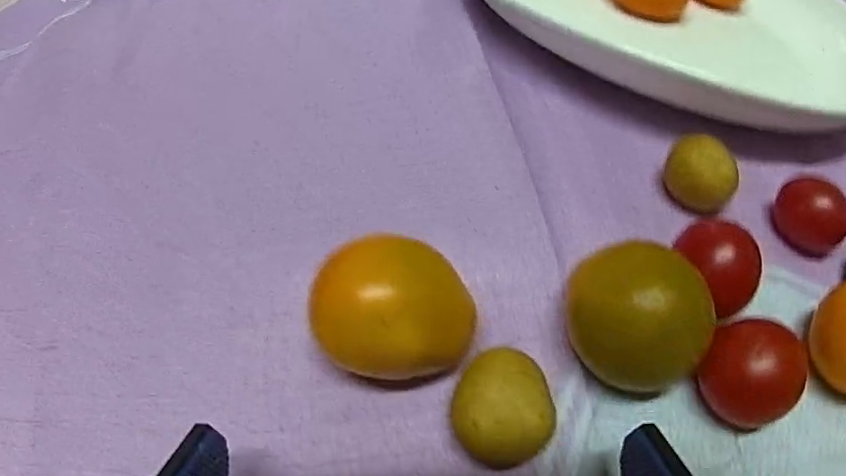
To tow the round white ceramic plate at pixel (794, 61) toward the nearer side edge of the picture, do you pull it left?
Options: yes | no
no
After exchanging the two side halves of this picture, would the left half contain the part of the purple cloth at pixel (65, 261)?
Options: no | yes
no
